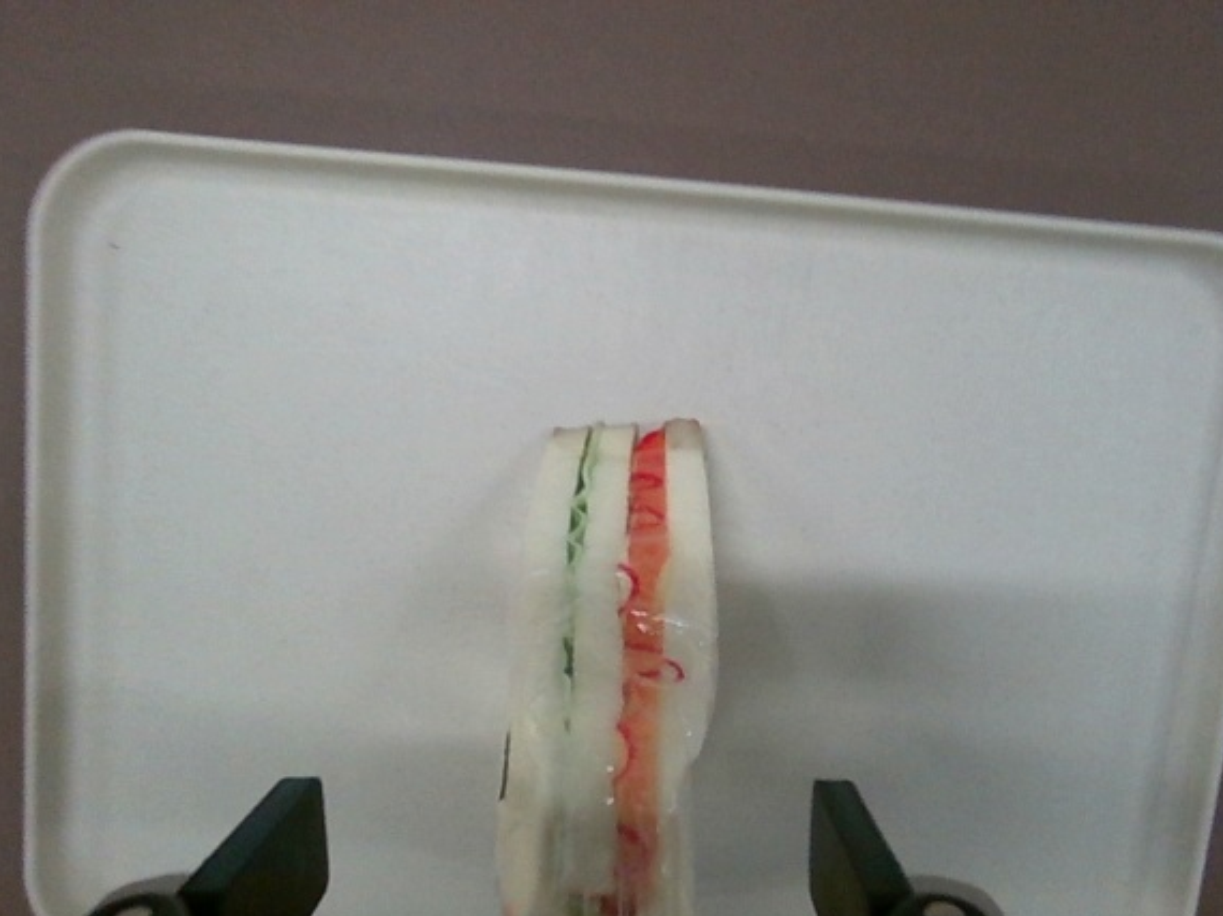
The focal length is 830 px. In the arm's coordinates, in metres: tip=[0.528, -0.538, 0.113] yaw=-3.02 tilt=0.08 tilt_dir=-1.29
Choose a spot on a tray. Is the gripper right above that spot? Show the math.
Tray: pixel (996, 430)
Spot straight below the gripper: (582, 753)
Gap right in the picture ≈ 0.125 m
Gap up in the picture ≈ 0.072 m
Picture right, in the arm's axes = (cos(yaw), sin(yaw)) = (cos(-3.02), sin(-3.02)) = (-0.993, -0.121)
Picture up, in the arm's axes = (-sin(yaw), cos(yaw)) = (0.121, -0.993)
Move = gap right × picture right + gap up × picture up = 0.125 × (-0.993, -0.121) + 0.072 × (0.121, -0.993) = (-0.115, -0.087) m
Goal = tip + move = (0.528, -0.538) + (-0.115, -0.087) = (0.413, -0.625) m
Length of the move = √((-0.115)² + (-0.087)²) = 0.144 m
Lined up (within 0.02 m)? 0.144 ≥ 0.02, so no
